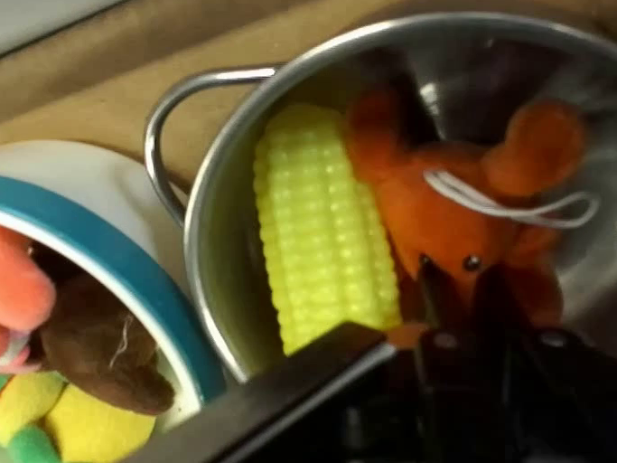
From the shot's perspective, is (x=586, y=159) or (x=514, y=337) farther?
(x=586, y=159)

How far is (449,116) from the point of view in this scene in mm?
168

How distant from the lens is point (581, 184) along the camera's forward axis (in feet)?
0.538

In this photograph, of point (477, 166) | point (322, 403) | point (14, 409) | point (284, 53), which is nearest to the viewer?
point (322, 403)

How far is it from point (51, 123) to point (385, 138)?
0.378 ft

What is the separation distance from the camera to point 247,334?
0.588 feet

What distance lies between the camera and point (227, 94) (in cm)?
19.3

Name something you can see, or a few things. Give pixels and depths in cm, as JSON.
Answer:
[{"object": "yellow corn cob", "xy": [324, 224], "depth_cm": 16.0}, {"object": "orange plush toy", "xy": [442, 211], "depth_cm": 15.3}]

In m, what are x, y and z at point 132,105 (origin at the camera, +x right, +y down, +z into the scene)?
(-0.052, -0.038, 0.204)

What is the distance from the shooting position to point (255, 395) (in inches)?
4.30

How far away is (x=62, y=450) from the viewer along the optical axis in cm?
23.1

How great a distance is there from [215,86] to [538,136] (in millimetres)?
86

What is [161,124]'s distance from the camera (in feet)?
0.621

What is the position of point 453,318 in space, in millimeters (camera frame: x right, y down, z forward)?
(30, 18, 135)

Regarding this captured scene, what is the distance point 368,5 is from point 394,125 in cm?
3.5

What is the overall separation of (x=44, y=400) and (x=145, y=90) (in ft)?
0.362

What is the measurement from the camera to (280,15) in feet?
0.586

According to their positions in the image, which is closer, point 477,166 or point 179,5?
point 477,166
